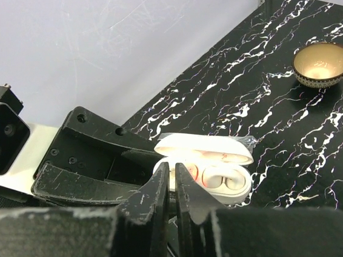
> How far away from the viewer does the counter at 298,131 sit in cm?
The camera is 49.6 cm from the counter at 298,131.
> What's the distance to pixel 181,54 from the camera position in cm?
It's 71.7 cm away.
> What's the depth to pixel 189,141 in cm?
Its depth is about 15.8 cm.
